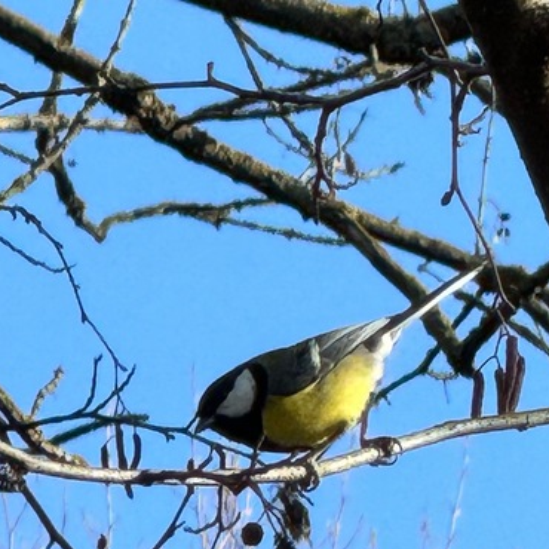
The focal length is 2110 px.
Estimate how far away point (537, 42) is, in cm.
55.4
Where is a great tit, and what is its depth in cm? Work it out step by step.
Pixel: (310, 383)
Edges: (201, 431), (480, 267)
Span in the image = sqrt((480 - 201)^2 + (431 - 267)^2) = 324 px
Actual span ≈ 13.3 cm
Depth = focal length * actual span / span in the image = 2110 * 13.3 / 324 = 86.6 cm
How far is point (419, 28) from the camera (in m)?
0.716
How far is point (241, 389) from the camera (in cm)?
88.2
